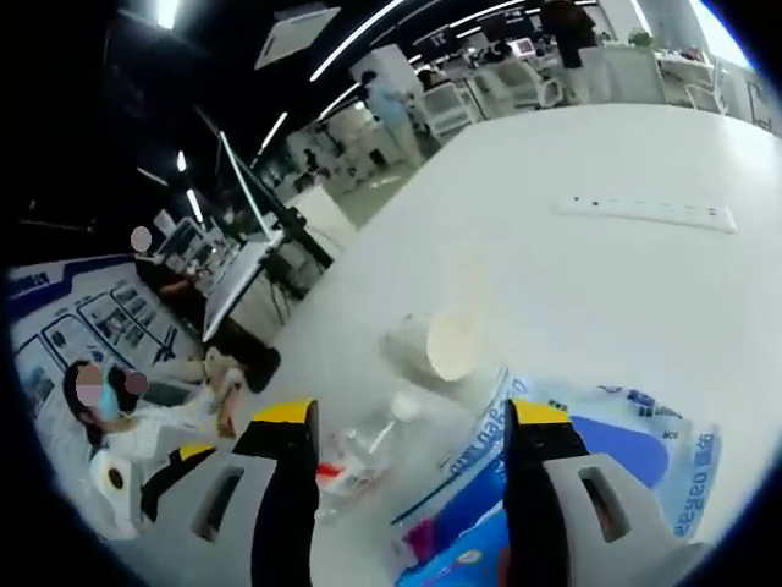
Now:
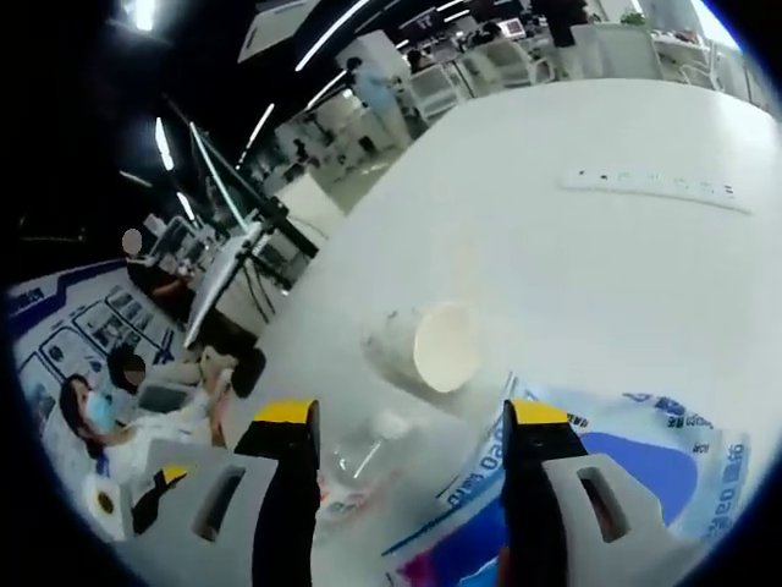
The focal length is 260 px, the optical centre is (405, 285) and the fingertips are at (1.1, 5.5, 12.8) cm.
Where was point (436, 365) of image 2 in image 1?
[445, 358]
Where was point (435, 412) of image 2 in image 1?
[440, 399]
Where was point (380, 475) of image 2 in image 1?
[391, 451]
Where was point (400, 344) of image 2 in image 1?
[414, 340]
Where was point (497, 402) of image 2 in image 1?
[492, 389]
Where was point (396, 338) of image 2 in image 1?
[411, 335]
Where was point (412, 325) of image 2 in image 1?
[425, 326]
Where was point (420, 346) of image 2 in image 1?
[432, 343]
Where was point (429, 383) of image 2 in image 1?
[439, 369]
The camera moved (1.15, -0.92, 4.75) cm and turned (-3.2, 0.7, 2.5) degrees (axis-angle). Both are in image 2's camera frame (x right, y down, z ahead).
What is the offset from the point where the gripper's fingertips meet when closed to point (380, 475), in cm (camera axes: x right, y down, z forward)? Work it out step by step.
Same point in image 1: (391, 451)
Lens distortion: too large to triangulate
Depth by eye: about 18.0 cm
Right of the camera: about -2.2 cm
Down from the camera: about 16.4 cm
From the fingertips = (right, down, depth) - fingertips = (-2.2, 16.4, 18.0) - (1.1, 5.5, 12.8) = (-3.3, 10.9, 5.2) cm
Would the fingertips close on that exact spot? no
